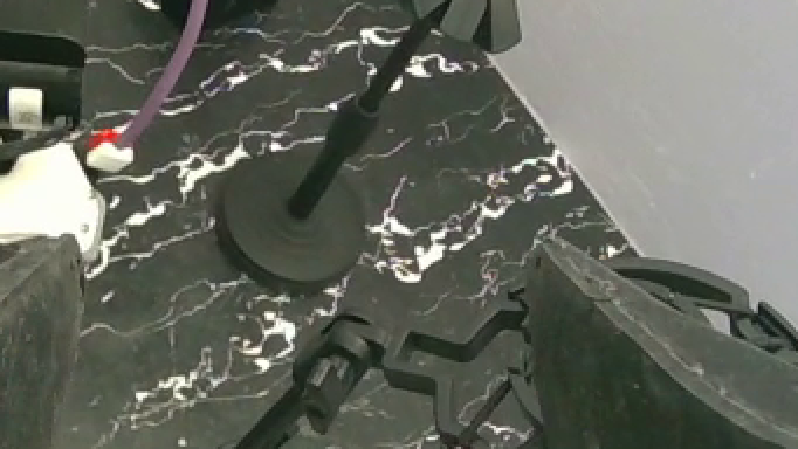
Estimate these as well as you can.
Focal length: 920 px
[request] Looking at the gripper, is the tripod stand near (265,436) off to its left or its right?
[reply] left
[request] How deep is the tripod stand near (265,436) relative to the fingertips, in the gripper's pointing direction?
[reply] approx. 5.9 cm
